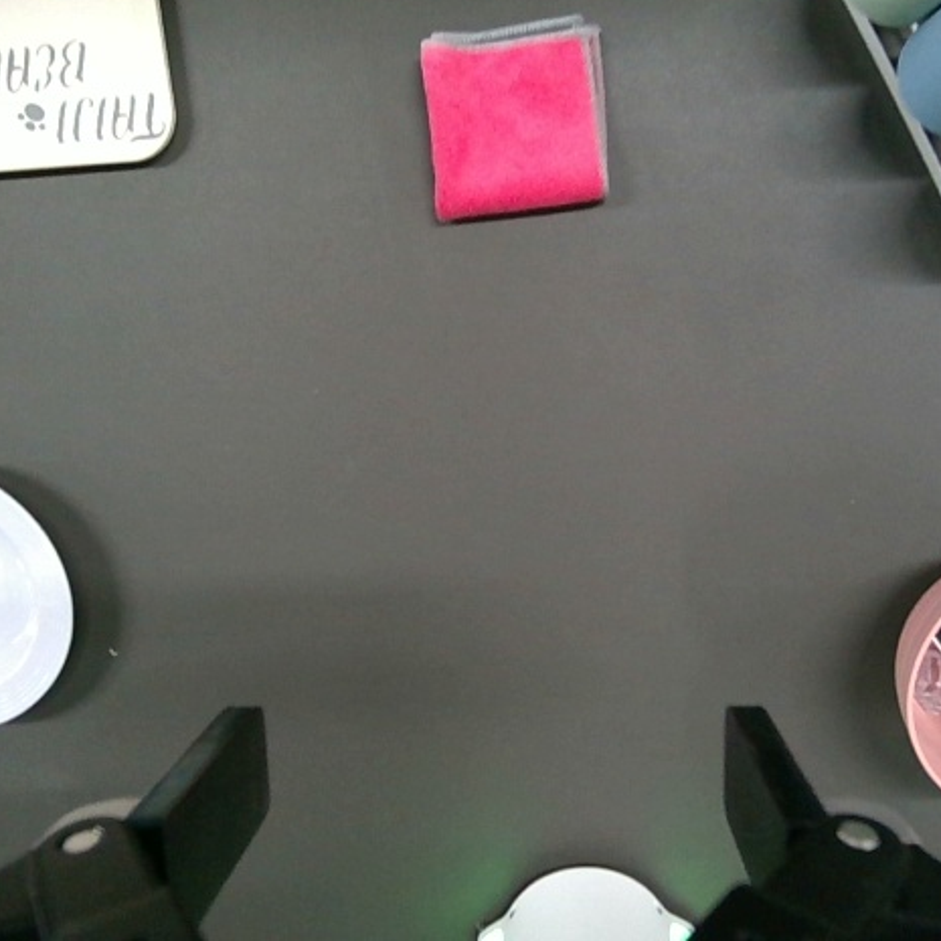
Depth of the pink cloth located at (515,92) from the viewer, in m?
Looks like 0.523 meters.
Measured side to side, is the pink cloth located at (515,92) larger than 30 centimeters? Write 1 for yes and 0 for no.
0
